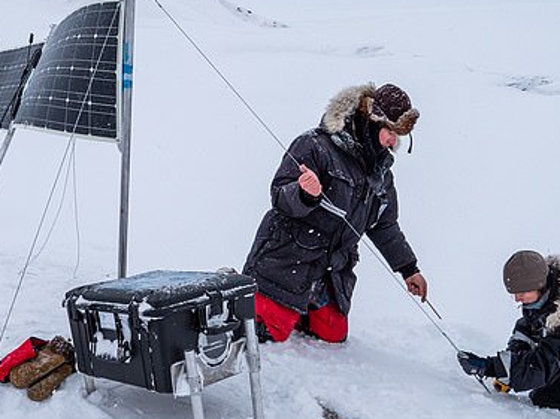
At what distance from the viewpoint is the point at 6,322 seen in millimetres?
2911

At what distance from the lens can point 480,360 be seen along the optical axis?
115 inches

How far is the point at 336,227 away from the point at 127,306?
1.60 metres

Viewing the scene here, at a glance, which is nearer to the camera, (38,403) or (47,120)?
(38,403)

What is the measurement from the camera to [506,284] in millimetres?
2719

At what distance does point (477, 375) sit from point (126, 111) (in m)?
2.42

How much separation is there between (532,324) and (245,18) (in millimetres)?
21021

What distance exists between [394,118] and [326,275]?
101 cm

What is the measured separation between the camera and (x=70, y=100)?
129 inches

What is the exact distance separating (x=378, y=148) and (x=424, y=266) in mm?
2065

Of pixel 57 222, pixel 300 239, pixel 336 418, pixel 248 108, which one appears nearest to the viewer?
pixel 336 418

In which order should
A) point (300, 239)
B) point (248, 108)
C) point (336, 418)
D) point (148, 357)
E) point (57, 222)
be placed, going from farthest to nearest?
point (248, 108) → point (57, 222) → point (300, 239) → point (336, 418) → point (148, 357)

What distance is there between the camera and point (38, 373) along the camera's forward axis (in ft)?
7.83

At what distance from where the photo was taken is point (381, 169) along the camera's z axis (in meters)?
3.38

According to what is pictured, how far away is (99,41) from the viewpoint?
10.9 ft

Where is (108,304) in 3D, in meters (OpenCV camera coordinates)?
(-0.67, 0.37, 2.08)

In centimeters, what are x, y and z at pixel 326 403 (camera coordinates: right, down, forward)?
(23, 96, 268)

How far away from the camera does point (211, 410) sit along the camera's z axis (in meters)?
2.45

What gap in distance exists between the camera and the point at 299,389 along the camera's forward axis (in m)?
2.69

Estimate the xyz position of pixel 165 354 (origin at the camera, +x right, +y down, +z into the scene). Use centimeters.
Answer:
(-43, 54, 198)

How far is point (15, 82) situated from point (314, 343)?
3.05m

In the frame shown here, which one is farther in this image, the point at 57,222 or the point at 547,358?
the point at 57,222

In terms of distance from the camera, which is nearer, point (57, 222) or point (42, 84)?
point (42, 84)
